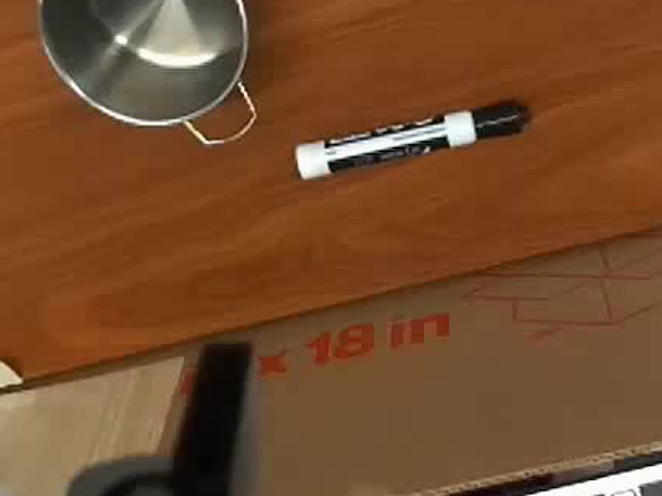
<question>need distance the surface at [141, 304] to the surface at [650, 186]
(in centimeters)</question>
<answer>31 centimeters</answer>
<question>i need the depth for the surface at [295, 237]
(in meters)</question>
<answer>0.68 meters</answer>
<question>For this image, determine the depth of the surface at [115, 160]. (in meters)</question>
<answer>0.67 meters</answer>
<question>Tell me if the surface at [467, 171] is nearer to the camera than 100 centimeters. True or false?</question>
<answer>true</answer>
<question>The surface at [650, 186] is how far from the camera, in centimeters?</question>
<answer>65 centimeters</answer>
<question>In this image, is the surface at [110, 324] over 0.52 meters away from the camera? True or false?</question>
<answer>true</answer>
